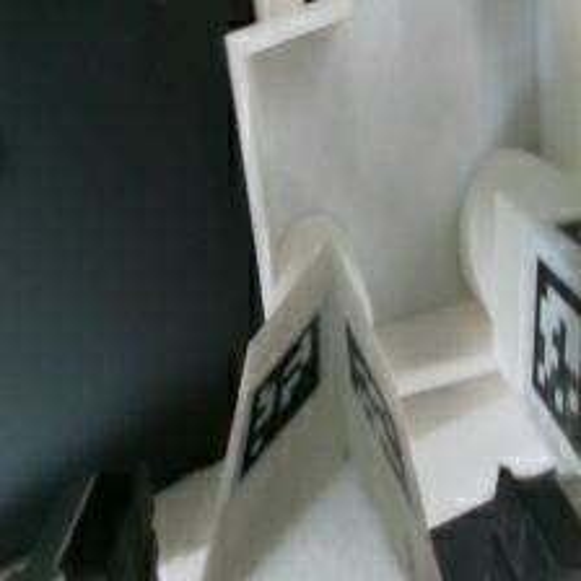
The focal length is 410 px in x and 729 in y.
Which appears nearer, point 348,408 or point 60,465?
point 348,408

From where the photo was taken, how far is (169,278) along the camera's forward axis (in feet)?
0.509

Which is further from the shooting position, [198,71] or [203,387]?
[203,387]

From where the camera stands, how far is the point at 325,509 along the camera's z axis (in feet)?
0.199

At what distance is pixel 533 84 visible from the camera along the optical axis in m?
0.141

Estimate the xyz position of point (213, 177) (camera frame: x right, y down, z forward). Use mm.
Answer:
(-29, -22, 148)

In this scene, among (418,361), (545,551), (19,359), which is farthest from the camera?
(19,359)

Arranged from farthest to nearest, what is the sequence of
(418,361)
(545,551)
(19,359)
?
(19,359)
(418,361)
(545,551)

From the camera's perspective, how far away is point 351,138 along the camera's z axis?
0.144 meters

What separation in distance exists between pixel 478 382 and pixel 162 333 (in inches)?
4.55

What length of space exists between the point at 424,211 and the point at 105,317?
0.401 feet

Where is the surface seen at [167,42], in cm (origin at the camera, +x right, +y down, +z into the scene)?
(-4.3, -4.7, 14.0)

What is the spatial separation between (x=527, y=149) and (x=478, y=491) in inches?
2.71

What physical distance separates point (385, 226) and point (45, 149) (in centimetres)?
12.3

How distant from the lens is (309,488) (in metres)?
0.062

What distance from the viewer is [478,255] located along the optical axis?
14.1 cm

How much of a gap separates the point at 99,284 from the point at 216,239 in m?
0.046

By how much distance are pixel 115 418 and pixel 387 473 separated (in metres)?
0.130

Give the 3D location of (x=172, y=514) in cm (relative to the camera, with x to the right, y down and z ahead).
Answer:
(-4.7, 5.0, 15.9)

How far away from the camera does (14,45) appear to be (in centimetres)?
14.0

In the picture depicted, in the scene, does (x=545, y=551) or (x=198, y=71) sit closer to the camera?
(x=545, y=551)

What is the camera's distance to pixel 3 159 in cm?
14.7

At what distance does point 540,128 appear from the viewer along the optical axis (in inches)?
5.61
